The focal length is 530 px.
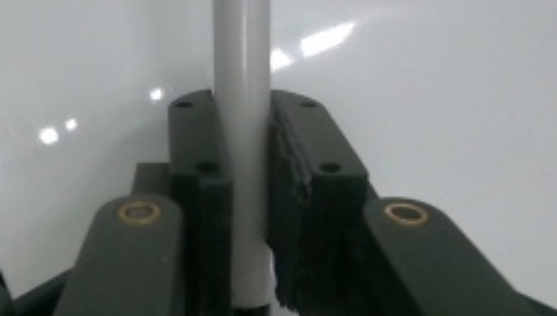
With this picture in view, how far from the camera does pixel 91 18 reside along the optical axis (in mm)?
109

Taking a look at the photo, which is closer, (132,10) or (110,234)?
(110,234)

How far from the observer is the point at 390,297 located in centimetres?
7.0

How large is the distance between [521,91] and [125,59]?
4.04 inches

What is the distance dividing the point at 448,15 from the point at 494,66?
0.060 ft

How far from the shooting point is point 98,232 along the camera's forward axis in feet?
0.23

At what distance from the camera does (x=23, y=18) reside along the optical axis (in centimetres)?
10.2

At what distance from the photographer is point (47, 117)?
103 mm

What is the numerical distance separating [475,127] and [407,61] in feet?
0.08

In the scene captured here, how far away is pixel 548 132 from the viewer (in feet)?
0.49

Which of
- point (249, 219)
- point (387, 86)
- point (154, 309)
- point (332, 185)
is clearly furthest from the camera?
point (387, 86)

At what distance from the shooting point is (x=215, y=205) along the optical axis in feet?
0.27

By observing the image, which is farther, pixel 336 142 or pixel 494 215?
pixel 494 215

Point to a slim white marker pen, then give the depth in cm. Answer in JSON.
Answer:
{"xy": [242, 79], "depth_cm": 10.3}

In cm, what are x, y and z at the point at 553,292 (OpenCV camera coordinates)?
(7.1, 3.5, 14.5)

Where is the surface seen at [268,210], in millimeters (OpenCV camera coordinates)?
(-2, 11, 106)

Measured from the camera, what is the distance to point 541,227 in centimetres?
14.5

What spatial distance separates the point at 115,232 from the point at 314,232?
32mm
